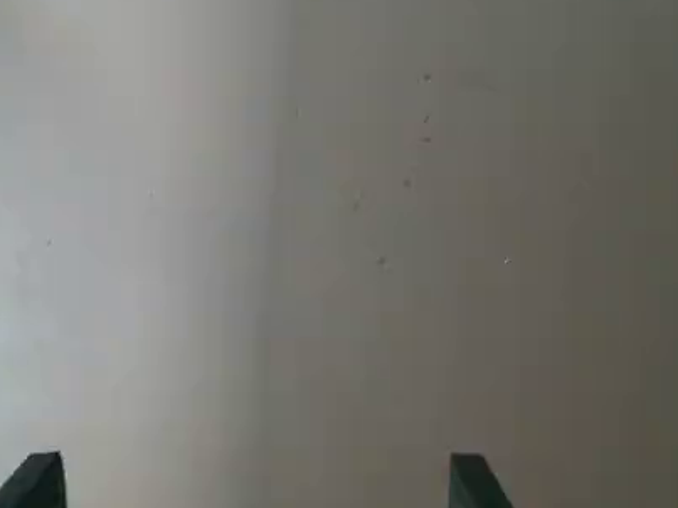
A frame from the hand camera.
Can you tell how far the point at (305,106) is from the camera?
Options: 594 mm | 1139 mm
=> 594 mm
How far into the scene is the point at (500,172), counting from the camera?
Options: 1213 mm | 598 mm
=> 598 mm
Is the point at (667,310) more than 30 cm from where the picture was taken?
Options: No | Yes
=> Yes
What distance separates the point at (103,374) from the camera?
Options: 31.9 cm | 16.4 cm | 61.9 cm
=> 61.9 cm
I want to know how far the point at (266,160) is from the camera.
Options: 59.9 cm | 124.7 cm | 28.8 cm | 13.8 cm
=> 59.9 cm
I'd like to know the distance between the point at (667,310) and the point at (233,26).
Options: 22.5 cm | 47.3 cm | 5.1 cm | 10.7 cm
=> 47.3 cm
